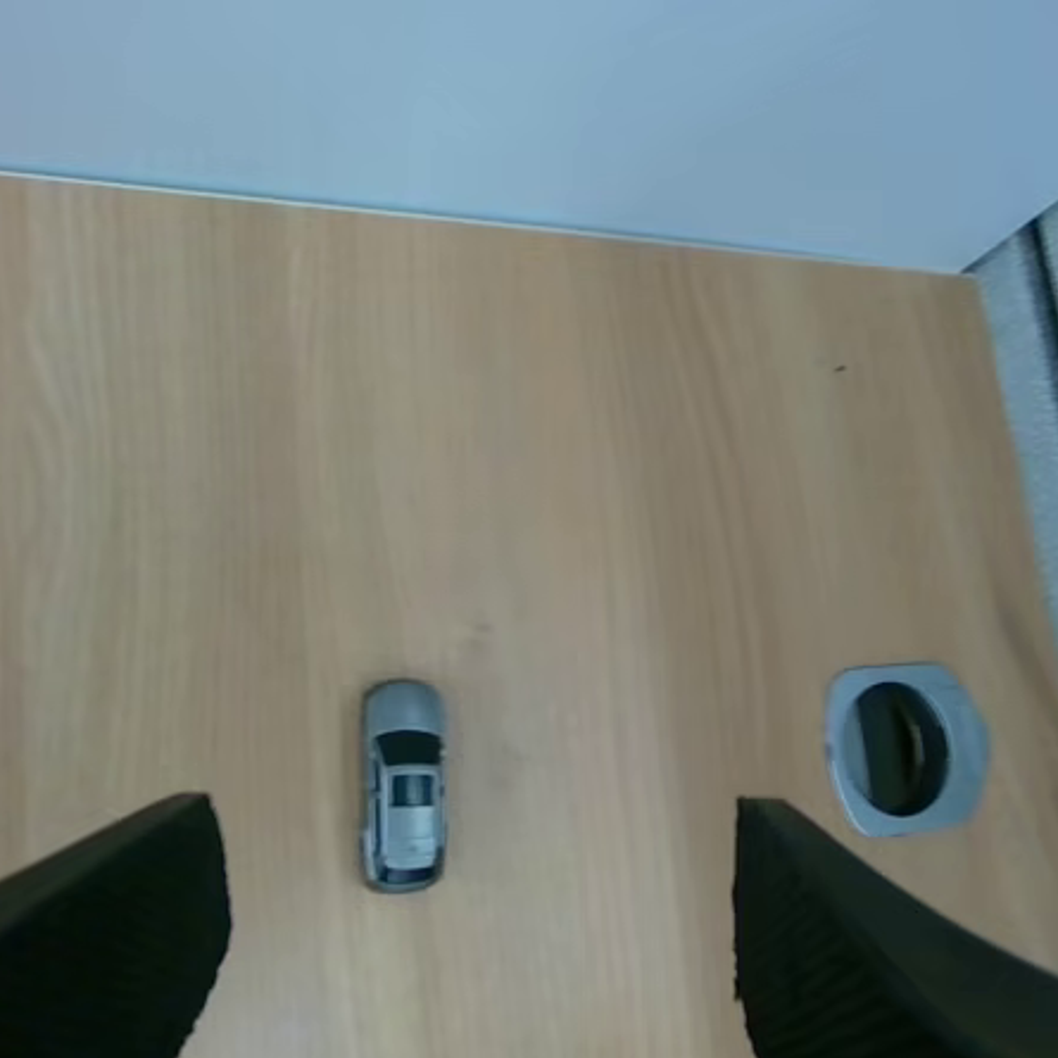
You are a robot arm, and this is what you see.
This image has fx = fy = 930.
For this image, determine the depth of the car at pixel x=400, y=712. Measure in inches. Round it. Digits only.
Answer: 12
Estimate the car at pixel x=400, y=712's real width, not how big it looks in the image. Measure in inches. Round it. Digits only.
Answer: 1
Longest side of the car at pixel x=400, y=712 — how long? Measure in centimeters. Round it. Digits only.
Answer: 7
